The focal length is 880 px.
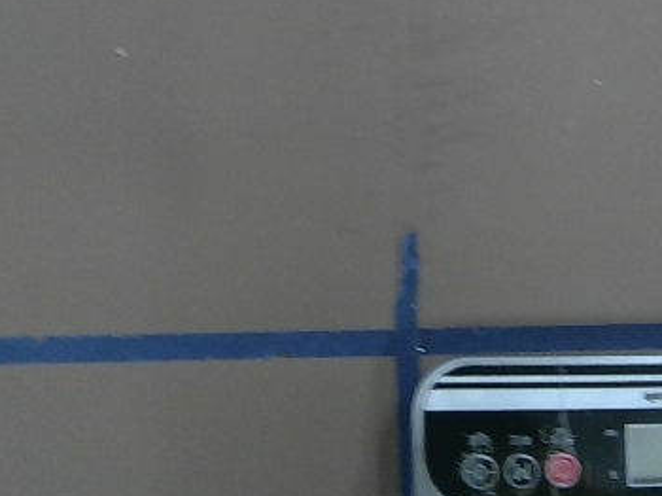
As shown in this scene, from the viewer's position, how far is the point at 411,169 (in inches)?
12.84

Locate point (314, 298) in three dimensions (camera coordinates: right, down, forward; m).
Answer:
(-0.006, 0.018, 0.328)

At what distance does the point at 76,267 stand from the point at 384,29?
0.14 m

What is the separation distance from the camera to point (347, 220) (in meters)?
0.33

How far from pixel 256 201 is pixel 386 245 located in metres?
0.05

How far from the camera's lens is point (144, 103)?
32.8cm

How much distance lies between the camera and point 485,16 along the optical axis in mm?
323

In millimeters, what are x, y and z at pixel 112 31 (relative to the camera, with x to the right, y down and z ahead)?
(-80, -80, 327)

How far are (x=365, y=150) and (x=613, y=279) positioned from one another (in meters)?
0.10

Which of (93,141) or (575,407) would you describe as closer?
(575,407)

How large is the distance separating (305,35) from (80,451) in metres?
0.17

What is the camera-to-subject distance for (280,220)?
32.8 centimetres

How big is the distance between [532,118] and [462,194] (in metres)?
0.04

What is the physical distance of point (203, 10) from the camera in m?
0.33

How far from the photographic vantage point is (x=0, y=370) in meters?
0.33

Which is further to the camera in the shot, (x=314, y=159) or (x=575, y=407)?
(x=314, y=159)

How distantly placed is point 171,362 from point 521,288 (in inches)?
5.15

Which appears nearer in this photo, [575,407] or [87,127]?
[575,407]

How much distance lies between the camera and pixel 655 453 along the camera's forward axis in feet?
1.00

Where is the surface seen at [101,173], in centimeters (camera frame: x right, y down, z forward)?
(-8.3, -2.8, 32.9)

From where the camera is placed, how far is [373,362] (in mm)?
328
